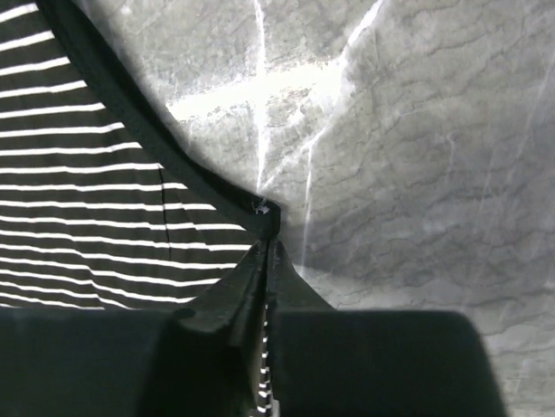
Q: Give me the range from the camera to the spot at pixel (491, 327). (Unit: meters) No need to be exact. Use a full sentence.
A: The distance between the lens and the spot at pixel (491, 327) is 0.13m.
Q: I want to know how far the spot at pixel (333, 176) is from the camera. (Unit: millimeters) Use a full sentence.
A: The spot at pixel (333, 176) has a depth from the camera of 131mm.
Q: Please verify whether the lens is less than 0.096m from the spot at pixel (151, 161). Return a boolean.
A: False
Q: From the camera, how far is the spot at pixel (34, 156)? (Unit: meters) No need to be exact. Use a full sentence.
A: The estimated depth of the spot at pixel (34, 156) from the camera is 0.18m.
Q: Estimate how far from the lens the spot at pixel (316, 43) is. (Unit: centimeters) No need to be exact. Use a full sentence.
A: Looking through the camera, the spot at pixel (316, 43) is about 12cm away.
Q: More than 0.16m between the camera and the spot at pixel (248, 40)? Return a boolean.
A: False
